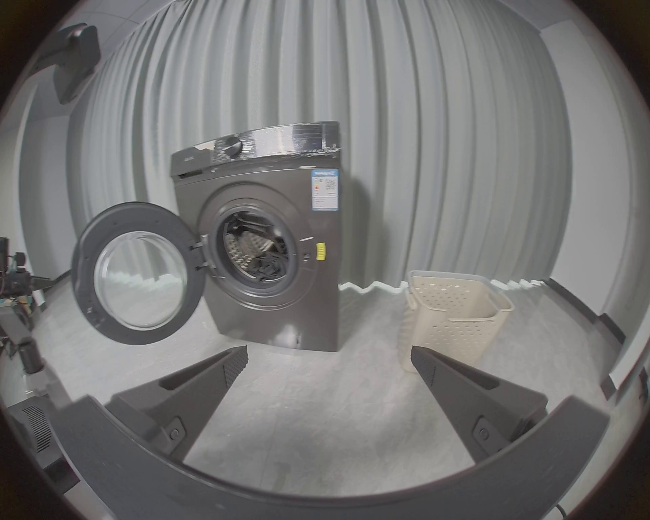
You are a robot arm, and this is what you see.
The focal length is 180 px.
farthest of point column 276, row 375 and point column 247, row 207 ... Point column 276, row 375
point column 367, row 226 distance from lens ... 97.9 cm
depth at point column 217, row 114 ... 78.9 cm
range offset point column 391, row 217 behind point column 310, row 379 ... 36.3 cm
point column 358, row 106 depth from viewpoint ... 72.1 cm
